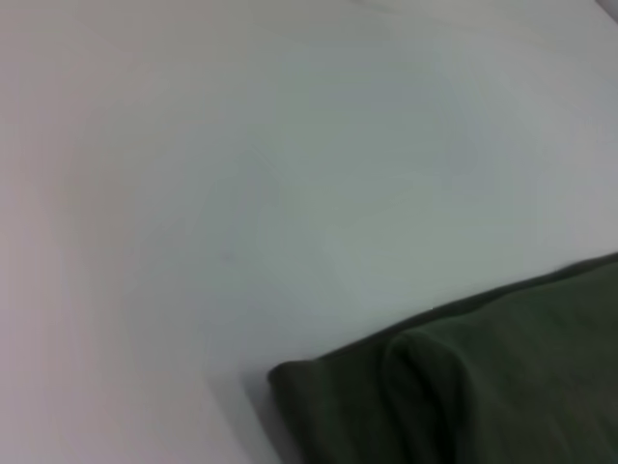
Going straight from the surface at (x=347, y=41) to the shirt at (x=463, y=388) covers 28.3 cm.
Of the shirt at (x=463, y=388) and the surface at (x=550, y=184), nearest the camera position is the shirt at (x=463, y=388).
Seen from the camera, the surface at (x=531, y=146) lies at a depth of 44.8 cm.
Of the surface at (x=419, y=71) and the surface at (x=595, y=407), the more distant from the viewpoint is the surface at (x=419, y=71).
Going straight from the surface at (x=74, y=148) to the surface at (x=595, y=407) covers 24.5 cm.
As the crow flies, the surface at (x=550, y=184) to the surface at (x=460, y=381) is 25.6 cm.
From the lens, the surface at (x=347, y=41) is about 41.7 cm away.
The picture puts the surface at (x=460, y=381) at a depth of 21.2 cm.
